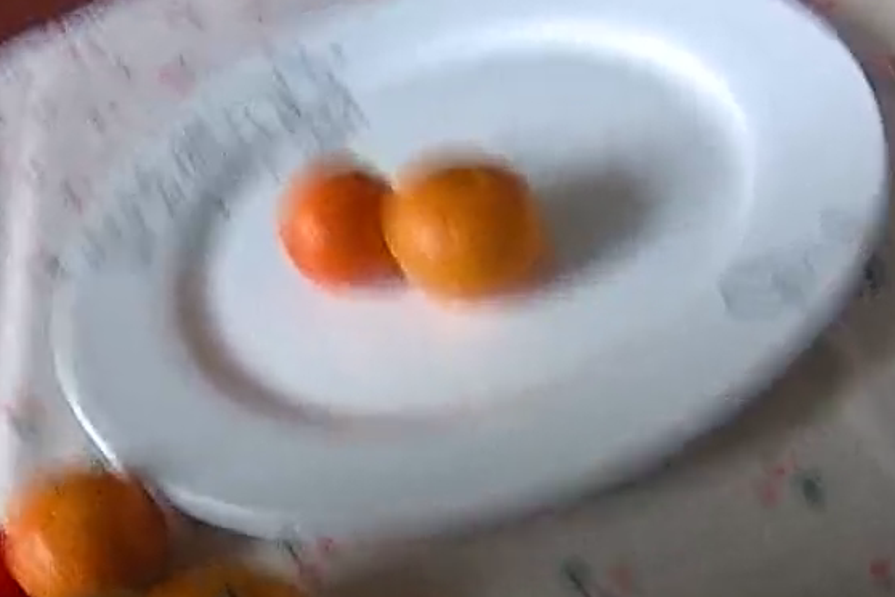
Operator: Poking the white plate located at (693, 129) so it moves toward the image's vertical centre line: right or left side? Return JSON.
Robot: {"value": "right"}
Operator: With columns numbered from the left edge, is the column shift that would bring the white plate located at (693, 129) to the centre positive or negative? Return JSON.
Robot: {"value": "negative"}
